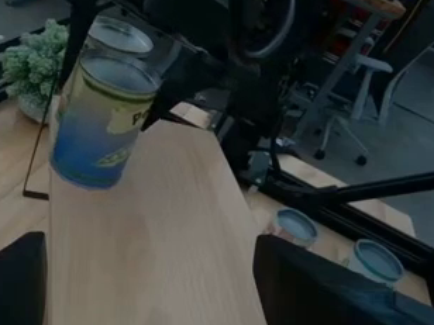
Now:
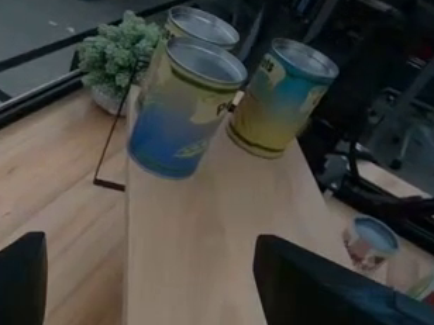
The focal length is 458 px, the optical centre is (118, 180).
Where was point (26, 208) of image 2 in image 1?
out of view
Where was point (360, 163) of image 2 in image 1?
[281, 158]
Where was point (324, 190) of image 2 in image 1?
[249, 186]
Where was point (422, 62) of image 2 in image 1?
[336, 58]
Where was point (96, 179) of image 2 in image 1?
[25, 191]
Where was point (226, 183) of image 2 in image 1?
[149, 188]
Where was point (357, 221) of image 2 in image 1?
[279, 213]
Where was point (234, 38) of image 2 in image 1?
[148, 46]
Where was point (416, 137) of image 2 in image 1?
[335, 127]
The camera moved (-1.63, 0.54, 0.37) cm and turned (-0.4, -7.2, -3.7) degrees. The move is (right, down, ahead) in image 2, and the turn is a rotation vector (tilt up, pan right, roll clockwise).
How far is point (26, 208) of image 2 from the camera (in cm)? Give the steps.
Match in image 1: out of view, so can't triangulate
Estimated depth ≈ 52.3 cm
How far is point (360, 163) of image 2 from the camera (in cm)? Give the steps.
Match in image 1: (281, 158)
Lens distortion: small
Without the rotation = (281, 158) rotated by (0.4, 7.2, 3.7) degrees = (351, 167)
Parallax in x = 351 - 360 = -9 px, too small to triangulate
Estimated depth ≈ 86.5 cm
